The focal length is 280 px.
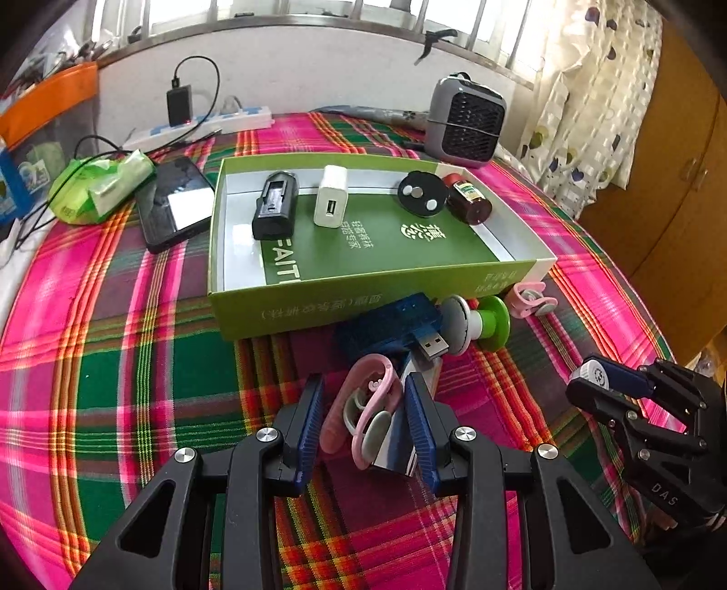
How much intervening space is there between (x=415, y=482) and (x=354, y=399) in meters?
0.05

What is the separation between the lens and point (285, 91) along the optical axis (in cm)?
41.0

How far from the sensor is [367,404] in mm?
108

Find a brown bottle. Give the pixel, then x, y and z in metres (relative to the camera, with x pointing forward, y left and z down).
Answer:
(468, 200), at (0.229, -0.097, -0.099)

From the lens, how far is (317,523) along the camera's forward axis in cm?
9.1

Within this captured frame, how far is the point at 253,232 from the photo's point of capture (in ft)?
0.55

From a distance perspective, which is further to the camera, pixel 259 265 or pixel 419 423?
pixel 259 265

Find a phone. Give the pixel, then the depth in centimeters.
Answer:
[175,209], 18.8 centimeters

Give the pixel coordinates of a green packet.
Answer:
(100, 186)

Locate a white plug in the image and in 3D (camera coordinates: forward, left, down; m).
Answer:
[331, 202], at (0.180, 0.021, -0.072)

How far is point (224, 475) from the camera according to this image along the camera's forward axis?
0.206ft

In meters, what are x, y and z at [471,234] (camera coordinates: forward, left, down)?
(0.236, -0.099, -0.067)

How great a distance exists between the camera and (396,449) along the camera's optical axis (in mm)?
108

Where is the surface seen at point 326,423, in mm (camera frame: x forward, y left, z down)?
(114, 16, 50)

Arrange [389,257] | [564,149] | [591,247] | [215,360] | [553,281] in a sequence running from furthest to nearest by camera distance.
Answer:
[564,149], [591,247], [553,281], [389,257], [215,360]

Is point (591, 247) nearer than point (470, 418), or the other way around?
point (470, 418)

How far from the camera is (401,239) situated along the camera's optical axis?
0.673 feet

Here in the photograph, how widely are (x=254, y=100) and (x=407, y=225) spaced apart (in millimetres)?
456

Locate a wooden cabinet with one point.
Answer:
(672, 182)

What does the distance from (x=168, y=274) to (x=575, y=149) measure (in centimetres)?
96.0

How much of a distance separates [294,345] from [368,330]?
0.133 ft

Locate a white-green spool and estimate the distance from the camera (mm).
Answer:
[477, 322], 141 mm

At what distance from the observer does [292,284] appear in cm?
11.2
